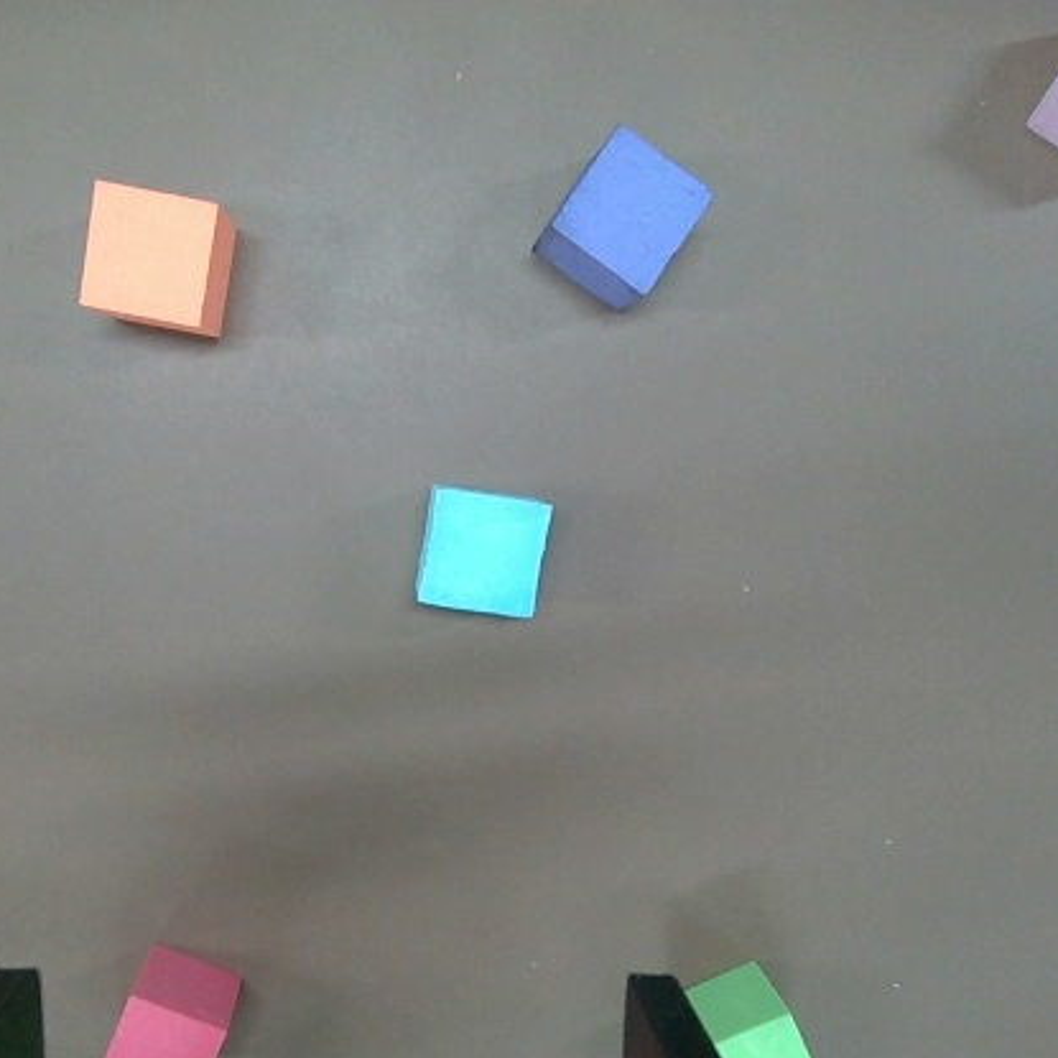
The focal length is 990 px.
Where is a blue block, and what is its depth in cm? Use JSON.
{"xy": [633, 205], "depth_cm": 47.6}
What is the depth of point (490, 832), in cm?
59.9
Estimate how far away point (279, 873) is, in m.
0.601
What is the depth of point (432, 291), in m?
0.541
